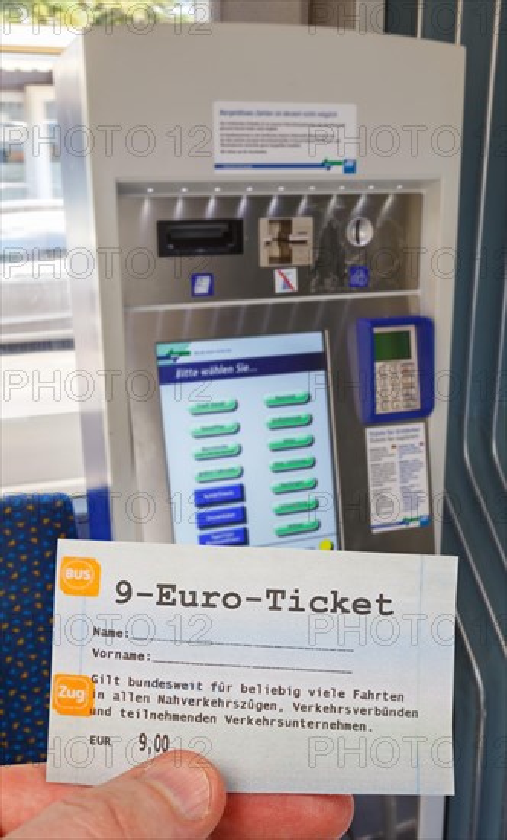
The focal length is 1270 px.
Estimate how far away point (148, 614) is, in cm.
28.1
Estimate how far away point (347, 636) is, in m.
0.279
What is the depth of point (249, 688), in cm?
28.0
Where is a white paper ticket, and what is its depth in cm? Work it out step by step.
Location: (255, 666)
Endpoints: (54, 651), (451, 681)
Apparent size = √((451 - 54)² + (681 - 651)²) = 398 px
Physical size ≈ 8.8 cm
Depth = focal length · physical size / apparent size = 1270 · 8.8 / 398 = 28.1 cm
